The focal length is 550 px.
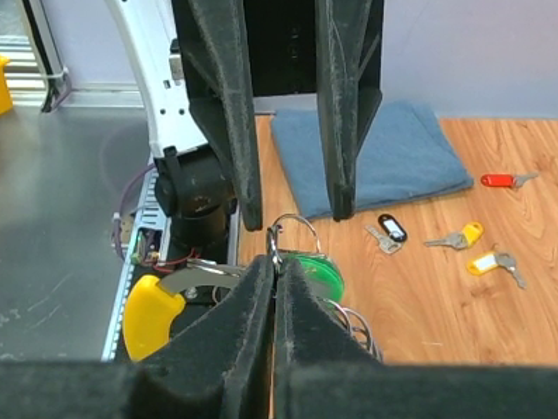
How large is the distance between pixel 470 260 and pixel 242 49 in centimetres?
56.4

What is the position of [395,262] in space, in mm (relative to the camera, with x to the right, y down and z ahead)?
(140, 63, 652)

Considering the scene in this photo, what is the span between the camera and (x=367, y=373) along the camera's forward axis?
0.03m

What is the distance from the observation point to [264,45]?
0.653 ft

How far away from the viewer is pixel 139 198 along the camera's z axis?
2.354ft

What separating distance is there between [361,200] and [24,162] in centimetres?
46.2

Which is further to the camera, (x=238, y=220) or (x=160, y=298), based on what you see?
(x=238, y=220)

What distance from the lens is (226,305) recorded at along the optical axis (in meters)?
0.11

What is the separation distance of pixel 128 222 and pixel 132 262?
6.5 cm

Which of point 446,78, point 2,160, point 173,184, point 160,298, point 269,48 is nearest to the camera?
point 160,298

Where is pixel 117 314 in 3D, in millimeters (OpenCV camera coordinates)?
(-173, 112, 597)

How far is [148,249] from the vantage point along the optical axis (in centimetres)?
66.1

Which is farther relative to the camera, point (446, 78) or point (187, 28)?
point (446, 78)

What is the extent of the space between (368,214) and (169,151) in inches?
11.21

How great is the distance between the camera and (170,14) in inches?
20.57

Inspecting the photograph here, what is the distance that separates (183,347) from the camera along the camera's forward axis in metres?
0.09

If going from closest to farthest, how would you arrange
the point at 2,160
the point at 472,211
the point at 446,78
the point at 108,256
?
the point at 108,256, the point at 472,211, the point at 2,160, the point at 446,78

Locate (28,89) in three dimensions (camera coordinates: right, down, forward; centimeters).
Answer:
(-39.6, -19.1, 87.4)

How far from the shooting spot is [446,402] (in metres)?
0.03

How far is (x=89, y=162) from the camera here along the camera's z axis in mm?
762

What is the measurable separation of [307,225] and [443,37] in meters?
0.37

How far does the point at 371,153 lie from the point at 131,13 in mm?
380

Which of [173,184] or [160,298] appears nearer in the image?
[160,298]
